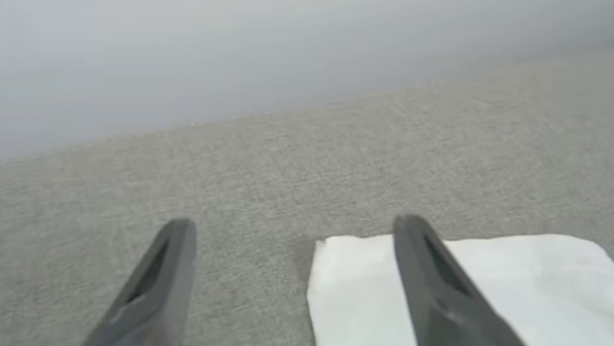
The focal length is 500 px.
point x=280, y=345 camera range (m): 0.216
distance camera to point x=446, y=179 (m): 0.295
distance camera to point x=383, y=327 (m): 0.226
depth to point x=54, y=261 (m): 0.223
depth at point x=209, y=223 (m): 0.249
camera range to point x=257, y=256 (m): 0.241
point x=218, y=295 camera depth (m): 0.225
